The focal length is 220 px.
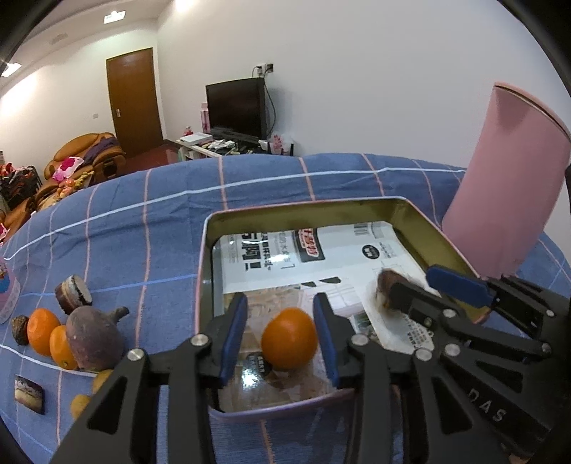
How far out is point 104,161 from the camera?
2.102m

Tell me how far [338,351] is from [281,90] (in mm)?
1552

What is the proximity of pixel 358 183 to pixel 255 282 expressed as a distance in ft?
0.521

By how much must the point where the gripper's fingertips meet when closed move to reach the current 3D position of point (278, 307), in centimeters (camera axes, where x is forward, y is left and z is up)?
(3.1, 0.0, -1.4)

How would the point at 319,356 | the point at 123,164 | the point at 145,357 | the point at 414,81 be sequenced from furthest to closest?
the point at 123,164, the point at 414,81, the point at 319,356, the point at 145,357

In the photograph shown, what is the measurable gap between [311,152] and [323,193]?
3.921 ft

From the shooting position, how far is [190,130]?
1.949 m

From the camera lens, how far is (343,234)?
21.7 centimetres

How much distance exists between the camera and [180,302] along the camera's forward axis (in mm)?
164

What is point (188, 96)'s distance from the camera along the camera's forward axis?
2.181 m

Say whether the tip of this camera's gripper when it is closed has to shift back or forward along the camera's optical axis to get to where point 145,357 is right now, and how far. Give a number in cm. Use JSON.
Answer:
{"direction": "back", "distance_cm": 6.9}

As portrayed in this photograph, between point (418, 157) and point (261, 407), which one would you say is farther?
point (418, 157)

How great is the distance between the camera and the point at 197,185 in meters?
0.214

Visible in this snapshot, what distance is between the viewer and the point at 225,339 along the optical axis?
0.080 meters

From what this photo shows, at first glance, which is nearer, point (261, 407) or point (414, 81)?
point (261, 407)

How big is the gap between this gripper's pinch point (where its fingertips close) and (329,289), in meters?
0.060

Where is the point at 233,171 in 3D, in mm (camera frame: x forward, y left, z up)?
(222, 48, 77)

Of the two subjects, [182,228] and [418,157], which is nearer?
[182,228]

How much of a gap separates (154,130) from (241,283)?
447.1cm

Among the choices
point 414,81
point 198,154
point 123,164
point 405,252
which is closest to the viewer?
point 405,252

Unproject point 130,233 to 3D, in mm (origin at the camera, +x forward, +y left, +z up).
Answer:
(197, 161, 12)

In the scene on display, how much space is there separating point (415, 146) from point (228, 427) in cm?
110.8

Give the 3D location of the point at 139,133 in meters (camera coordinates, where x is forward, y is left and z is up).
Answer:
(3.073, 2.600, 2.054)

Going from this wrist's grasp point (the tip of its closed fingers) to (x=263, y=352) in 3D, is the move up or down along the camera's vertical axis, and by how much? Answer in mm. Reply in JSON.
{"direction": "down", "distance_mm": 31}

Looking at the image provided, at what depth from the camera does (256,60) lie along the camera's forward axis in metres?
1.192

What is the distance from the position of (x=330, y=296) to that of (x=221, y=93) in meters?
1.835

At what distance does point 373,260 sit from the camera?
19.7 cm
